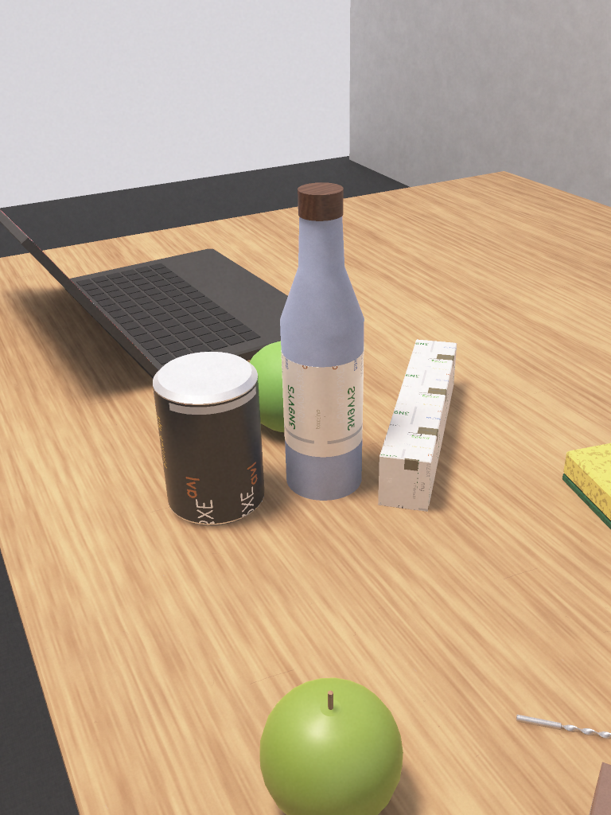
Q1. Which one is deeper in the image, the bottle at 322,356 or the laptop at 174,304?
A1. The laptop

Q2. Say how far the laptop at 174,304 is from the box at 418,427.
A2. Approx. 40.4 centimetres

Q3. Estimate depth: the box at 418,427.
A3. Approx. 63.0 centimetres

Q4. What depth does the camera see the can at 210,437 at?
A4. Approx. 56.1 centimetres

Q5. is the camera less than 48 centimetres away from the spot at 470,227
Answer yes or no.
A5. No

